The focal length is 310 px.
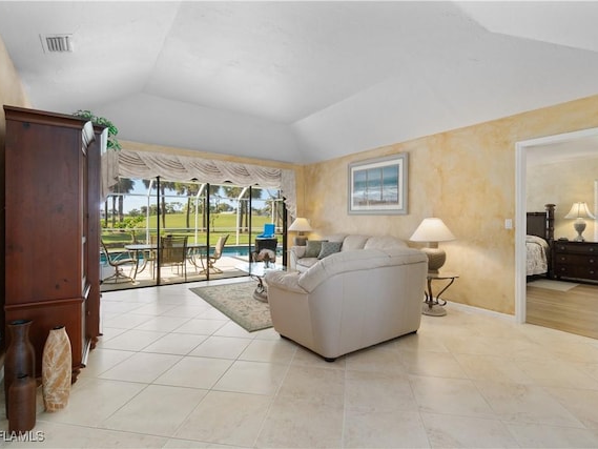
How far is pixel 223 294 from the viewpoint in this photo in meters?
4.85

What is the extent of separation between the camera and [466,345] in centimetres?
293

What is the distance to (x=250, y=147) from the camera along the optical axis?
629 cm

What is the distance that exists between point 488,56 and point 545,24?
26.1 inches

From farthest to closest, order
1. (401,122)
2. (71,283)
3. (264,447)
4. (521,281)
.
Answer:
(401,122)
(521,281)
(71,283)
(264,447)

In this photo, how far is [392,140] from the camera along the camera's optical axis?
5.14 m

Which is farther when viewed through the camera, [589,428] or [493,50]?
[493,50]

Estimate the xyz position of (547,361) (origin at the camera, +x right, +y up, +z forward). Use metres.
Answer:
(2.13, -1.17, 2.58)

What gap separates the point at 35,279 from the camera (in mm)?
2125

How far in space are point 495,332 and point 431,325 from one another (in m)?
0.64

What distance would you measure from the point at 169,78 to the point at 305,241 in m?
3.88

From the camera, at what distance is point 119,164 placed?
5130 mm

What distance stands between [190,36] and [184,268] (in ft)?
14.5

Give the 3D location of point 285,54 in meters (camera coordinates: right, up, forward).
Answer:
(-0.15, 1.88, 3.40)

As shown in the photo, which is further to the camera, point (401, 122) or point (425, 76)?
point (401, 122)

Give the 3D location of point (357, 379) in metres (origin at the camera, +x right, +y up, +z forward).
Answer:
(0.45, -1.17, 2.31)

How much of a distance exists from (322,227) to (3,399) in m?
5.49

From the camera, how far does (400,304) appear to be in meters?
2.94

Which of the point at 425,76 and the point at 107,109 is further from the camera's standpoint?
the point at 107,109

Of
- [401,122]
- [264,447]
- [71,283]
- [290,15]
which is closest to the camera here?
[264,447]

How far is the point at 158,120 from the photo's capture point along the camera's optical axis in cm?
520

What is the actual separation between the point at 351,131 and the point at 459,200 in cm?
225

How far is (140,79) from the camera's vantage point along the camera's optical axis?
13.6 feet
